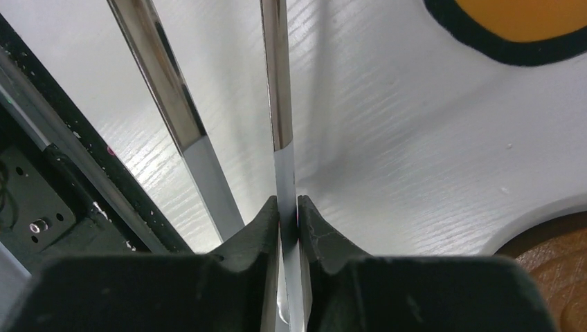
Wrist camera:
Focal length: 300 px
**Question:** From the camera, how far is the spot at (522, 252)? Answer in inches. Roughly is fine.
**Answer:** 5

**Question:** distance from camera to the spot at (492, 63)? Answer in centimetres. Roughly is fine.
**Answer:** 12

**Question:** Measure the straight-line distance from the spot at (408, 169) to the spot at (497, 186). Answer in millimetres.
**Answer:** 40

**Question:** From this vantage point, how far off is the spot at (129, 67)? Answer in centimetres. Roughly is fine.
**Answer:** 17

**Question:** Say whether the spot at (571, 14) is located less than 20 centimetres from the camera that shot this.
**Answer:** yes

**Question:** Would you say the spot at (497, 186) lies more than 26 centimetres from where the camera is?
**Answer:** no

